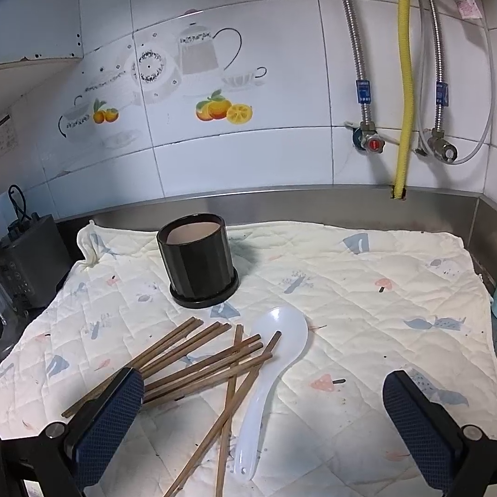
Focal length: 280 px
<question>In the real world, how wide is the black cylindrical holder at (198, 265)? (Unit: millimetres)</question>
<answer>The black cylindrical holder at (198, 265): about 99 millimetres.</answer>
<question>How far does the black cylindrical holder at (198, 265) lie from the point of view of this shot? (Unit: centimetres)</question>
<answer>The depth is 38.3 centimetres.</answer>
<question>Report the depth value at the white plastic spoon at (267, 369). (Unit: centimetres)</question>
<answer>Around 31.7 centimetres.</answer>
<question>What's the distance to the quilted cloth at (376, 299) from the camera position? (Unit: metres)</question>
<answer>About 0.389 metres.</answer>
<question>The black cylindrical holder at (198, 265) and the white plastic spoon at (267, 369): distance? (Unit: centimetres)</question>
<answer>It's about 16.9 centimetres.</answer>
